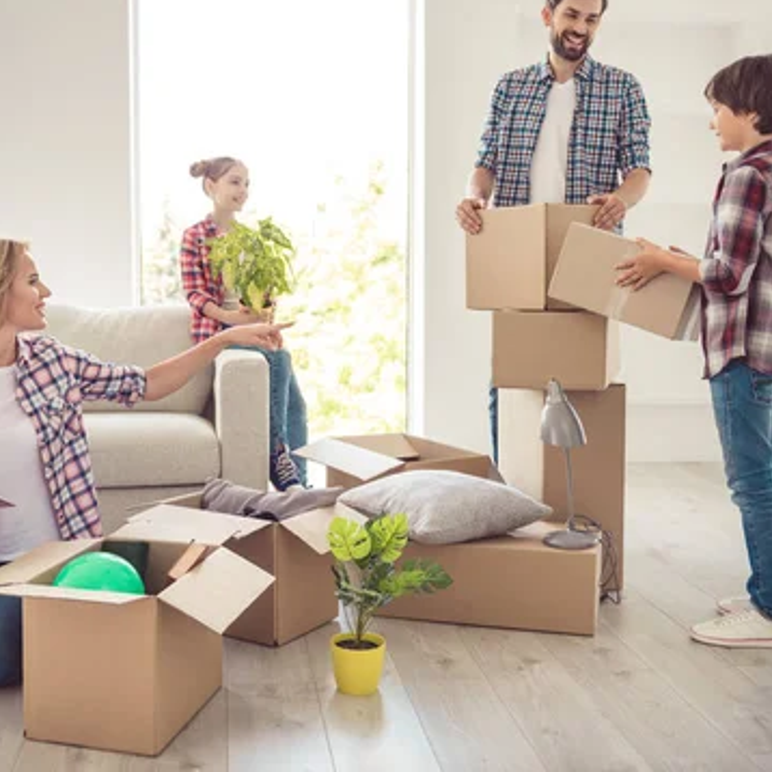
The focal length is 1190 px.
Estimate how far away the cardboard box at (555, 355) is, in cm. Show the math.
Edge pixels: (491, 350), (618, 350)
True size ≈ 32.4 cm
Size in the image = 618 - 491 = 127 px
Depth = focal length × true size / size in the image = 1190 × 32.4 / 127 = 303.6 cm
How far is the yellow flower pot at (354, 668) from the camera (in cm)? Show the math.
Edge pixels: (366, 633), (366, 696)
True size ≈ 13.2 cm
Size in the image = 696 - 633 = 63 px
Depth = focal length × true size / size in the image = 1190 × 13.2 / 63 = 249.3 cm
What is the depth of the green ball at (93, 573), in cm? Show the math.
Edge pixels: (53, 578), (145, 587)
True size ≈ 18.2 cm
Size in the image = √((145 - 53)² + (587 - 578)²) = 92 px
Depth = focal length × true size / size in the image = 1190 × 18.2 / 92 = 235.4 cm
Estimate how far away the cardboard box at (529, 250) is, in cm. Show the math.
Edge pixels: (467, 308), (594, 207)
True size ≈ 41.8 cm
Size in the image = √((594 - 467)² + (308 - 207)²) = 162 px
Depth = focal length × true size / size in the image = 1190 × 41.8 / 162 = 307.0 cm
